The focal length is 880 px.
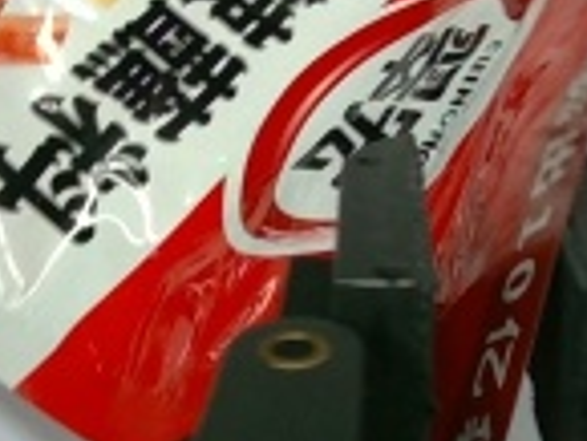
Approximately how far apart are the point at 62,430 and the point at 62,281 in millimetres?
25

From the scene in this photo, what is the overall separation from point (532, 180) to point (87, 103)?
4.25 inches

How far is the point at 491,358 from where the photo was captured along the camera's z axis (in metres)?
0.086

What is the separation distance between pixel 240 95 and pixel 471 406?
0.334 feet

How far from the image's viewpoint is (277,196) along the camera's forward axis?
163 mm

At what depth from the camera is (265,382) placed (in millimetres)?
69

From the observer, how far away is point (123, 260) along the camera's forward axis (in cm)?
15.8

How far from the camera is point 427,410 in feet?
0.260

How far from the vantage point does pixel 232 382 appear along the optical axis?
0.069 m

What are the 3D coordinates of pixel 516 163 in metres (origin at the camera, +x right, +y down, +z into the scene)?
(0.024, -0.006, 0.092)

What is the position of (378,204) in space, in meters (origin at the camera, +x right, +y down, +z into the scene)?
(0.009, -0.002, 0.092)

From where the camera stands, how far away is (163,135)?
0.561 ft

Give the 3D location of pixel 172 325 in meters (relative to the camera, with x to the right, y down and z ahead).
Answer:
(-0.020, 0.017, 0.152)

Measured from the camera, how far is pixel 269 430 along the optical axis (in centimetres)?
6.3

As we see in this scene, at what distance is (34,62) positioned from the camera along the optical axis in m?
0.174

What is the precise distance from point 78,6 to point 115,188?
4.2 cm
